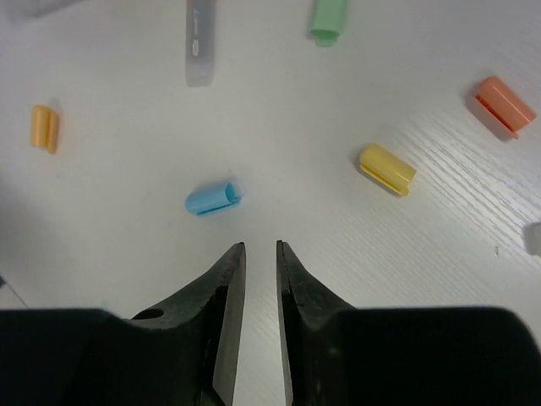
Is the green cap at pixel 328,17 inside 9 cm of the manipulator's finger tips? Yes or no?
no
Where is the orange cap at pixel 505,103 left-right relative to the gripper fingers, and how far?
right: 15.9 cm
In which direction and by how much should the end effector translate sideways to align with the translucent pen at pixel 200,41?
left: 5.4 cm
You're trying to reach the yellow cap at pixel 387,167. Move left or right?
right
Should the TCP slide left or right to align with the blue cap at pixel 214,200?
left
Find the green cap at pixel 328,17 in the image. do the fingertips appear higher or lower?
lower
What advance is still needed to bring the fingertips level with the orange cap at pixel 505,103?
approx. 10.8 cm
